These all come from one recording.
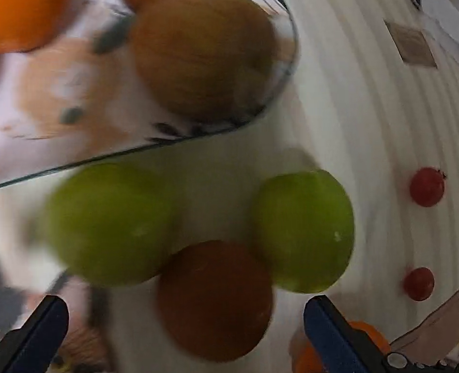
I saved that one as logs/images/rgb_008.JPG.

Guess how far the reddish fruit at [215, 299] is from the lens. 10.7 cm
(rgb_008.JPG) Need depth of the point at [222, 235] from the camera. 16.1 cm
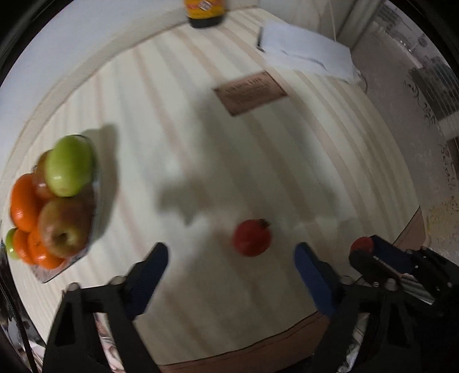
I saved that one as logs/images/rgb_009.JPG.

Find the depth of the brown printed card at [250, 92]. 17.5 cm
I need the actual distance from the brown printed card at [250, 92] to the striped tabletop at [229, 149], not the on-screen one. 7.6 cm
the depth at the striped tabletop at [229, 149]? 16.8 cm
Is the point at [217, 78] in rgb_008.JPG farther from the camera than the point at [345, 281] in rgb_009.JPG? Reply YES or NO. YES
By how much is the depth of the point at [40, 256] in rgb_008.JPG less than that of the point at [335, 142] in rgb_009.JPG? 3.6 cm
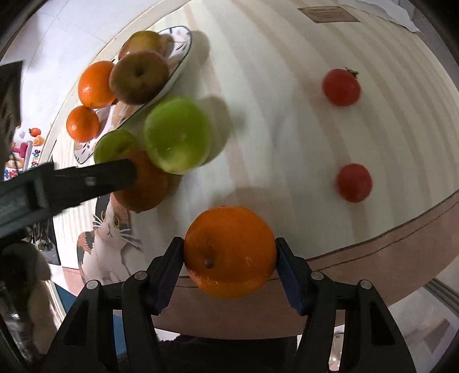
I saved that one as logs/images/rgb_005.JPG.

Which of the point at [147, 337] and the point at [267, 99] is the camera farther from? the point at [267, 99]
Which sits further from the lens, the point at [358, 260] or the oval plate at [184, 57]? the oval plate at [184, 57]
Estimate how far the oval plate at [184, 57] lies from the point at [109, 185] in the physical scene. 14.7 cm
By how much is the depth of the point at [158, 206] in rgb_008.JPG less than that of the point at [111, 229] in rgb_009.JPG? 5.3 cm
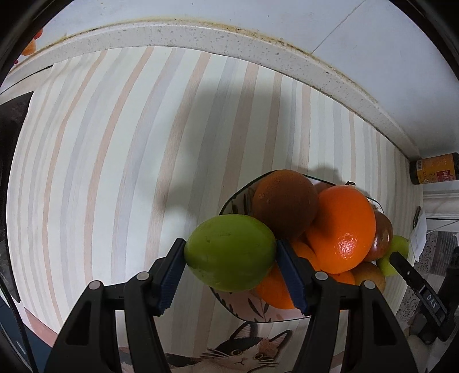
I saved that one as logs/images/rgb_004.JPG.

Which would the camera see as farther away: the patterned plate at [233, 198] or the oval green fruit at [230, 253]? the patterned plate
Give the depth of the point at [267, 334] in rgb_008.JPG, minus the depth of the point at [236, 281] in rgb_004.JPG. 6.9 cm
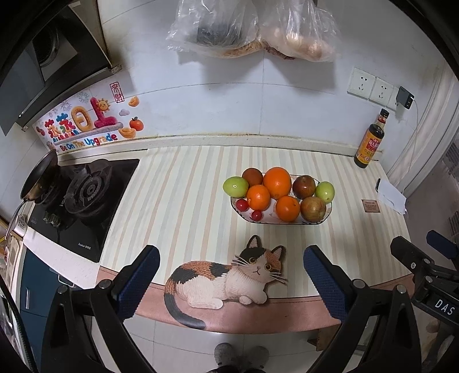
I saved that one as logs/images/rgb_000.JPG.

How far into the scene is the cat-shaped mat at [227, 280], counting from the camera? 36.3 cm
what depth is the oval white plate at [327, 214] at 41.4 cm
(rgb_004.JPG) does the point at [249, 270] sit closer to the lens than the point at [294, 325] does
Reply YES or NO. YES
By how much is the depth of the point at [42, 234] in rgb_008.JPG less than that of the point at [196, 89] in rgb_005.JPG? 3.1 cm
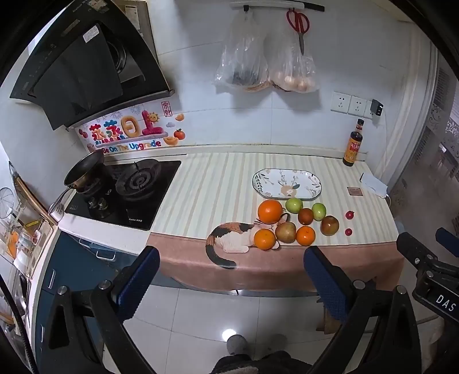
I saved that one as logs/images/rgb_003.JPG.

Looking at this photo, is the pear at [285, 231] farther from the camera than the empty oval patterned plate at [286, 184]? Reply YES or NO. NO
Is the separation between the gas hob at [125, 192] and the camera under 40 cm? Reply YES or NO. NO
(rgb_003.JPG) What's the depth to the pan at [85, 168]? 81.9 cm
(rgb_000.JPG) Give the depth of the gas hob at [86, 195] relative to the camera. 49.7 cm
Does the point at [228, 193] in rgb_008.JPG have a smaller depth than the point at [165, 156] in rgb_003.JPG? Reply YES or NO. YES
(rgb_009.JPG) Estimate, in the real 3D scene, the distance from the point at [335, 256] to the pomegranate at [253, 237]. 10.0 cm
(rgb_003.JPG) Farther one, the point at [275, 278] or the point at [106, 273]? the point at [106, 273]
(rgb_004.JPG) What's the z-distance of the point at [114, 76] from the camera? 14.9 cm
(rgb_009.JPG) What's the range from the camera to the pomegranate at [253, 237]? 13.6 cm
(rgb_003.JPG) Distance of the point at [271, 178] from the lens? 71.3 cm
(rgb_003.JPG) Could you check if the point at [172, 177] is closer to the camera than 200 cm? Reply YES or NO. YES
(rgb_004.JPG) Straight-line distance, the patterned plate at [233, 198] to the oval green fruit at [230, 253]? 6.3 cm
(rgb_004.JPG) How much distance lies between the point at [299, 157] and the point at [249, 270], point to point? 15.2 cm
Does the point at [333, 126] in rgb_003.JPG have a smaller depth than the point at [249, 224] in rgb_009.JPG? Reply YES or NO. NO
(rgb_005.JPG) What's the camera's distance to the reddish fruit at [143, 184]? 13.0 cm
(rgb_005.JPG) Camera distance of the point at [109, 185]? 8.4 cm
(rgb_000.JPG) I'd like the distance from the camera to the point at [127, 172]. 56.8 cm
